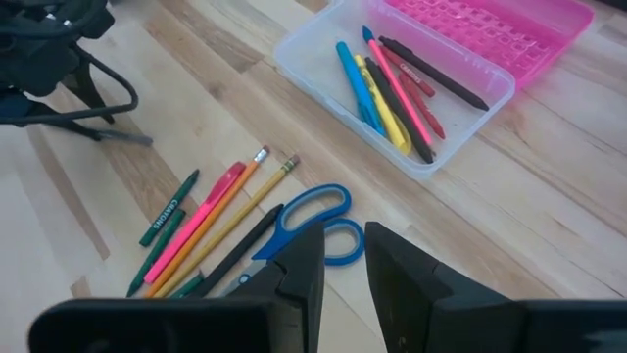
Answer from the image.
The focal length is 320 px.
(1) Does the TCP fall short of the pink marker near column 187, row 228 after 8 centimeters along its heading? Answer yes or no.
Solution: Yes.
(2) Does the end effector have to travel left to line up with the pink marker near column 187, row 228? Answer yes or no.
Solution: Yes.
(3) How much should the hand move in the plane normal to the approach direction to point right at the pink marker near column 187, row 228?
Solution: Left 12.8 centimeters, down 9.0 centimeters.
